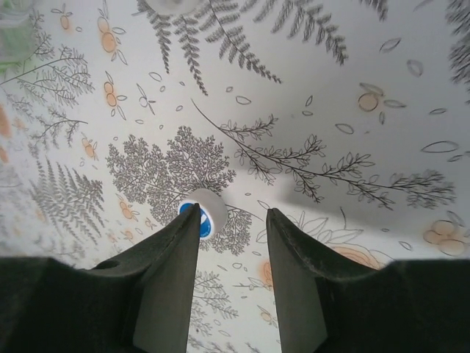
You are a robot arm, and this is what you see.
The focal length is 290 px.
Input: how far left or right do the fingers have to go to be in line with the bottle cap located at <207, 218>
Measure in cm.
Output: left 1.6 centimetres
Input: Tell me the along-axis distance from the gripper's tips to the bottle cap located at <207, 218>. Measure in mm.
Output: 11 millimetres
